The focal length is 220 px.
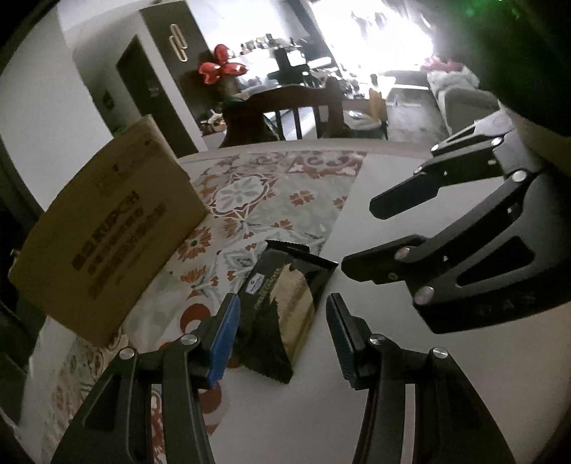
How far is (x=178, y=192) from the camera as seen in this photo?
0.226 meters

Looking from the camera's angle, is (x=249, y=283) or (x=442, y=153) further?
(x=249, y=283)

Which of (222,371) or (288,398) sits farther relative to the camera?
(288,398)

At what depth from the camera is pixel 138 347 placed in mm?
167

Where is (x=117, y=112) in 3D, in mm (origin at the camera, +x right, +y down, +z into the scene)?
(-2846, -2251, 2465)

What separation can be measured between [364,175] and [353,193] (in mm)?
35

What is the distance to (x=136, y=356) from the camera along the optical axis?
0.062 m

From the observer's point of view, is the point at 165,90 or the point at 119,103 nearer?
the point at 165,90

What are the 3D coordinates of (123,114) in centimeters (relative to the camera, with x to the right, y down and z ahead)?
(-267.7, -215.1, 248.2)

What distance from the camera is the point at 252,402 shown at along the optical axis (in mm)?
114

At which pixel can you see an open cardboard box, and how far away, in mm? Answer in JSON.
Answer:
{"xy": [107, 243], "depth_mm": 168}

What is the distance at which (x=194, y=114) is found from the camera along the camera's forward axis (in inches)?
80.22

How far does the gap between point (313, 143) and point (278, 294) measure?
0.843 ft

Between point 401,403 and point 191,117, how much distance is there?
2713 millimetres

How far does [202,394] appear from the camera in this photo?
124 mm

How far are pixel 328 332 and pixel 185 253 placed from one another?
0.182 meters

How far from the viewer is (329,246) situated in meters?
0.179

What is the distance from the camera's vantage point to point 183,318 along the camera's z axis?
0.578 feet
